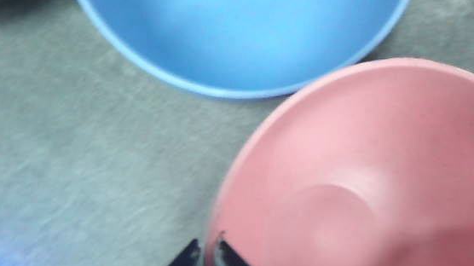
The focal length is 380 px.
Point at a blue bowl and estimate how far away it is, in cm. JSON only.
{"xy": [222, 34], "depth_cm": 21.4}
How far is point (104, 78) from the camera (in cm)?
22.6
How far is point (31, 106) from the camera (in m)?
0.223
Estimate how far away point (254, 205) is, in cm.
15.3
